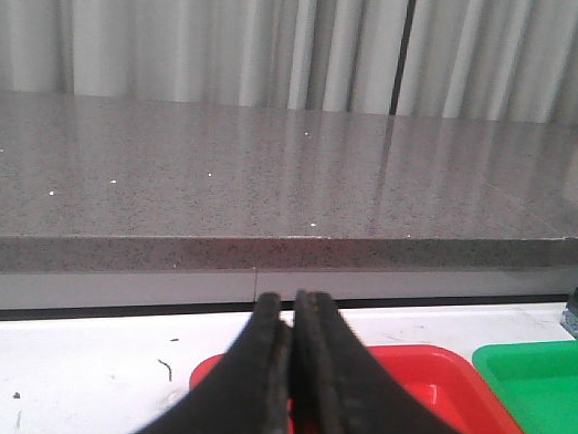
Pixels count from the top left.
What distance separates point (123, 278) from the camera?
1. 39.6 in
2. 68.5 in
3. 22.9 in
3

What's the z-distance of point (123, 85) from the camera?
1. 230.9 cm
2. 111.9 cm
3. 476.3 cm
2

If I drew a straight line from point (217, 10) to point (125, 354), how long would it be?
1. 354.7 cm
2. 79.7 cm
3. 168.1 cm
2

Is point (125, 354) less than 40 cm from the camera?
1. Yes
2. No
2

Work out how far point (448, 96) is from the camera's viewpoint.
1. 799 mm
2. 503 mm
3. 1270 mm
3

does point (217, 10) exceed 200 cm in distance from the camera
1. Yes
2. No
2

